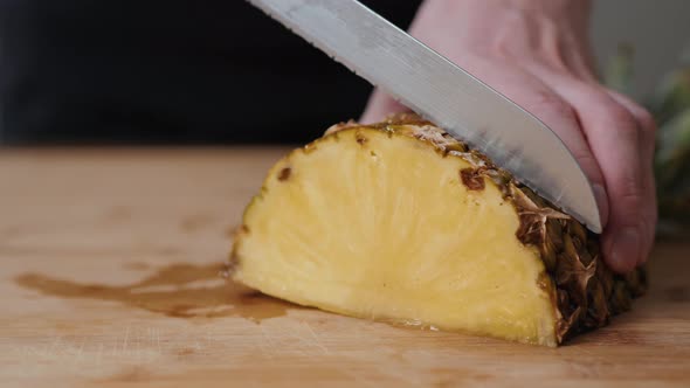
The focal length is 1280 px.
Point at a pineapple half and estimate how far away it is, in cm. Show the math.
Pixel: (422, 237)
Edge pixels: (254, 199), (640, 290)
Size in the image = √((640 - 254)² + (290 - 199)²) = 397 px
Actual size ≈ 13.5 cm
Depth = focal length · actual size / size in the image = 1280 · 13.5 / 397 = 43.5 cm
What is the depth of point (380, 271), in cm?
44.7
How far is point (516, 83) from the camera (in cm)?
46.2
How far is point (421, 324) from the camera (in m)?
0.440
